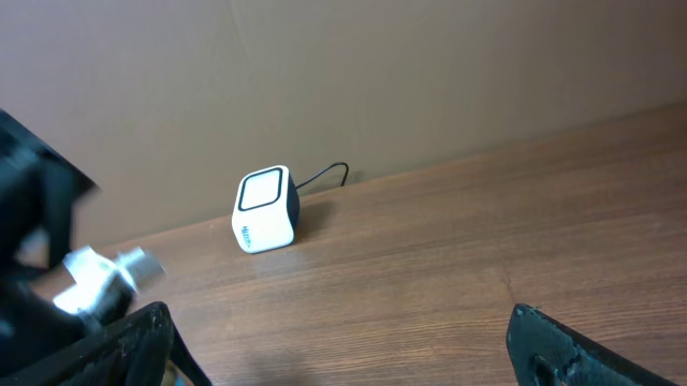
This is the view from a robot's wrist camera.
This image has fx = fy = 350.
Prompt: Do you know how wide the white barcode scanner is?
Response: Approximately 4.1in.

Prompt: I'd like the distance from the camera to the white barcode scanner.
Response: Approximately 20.2in.

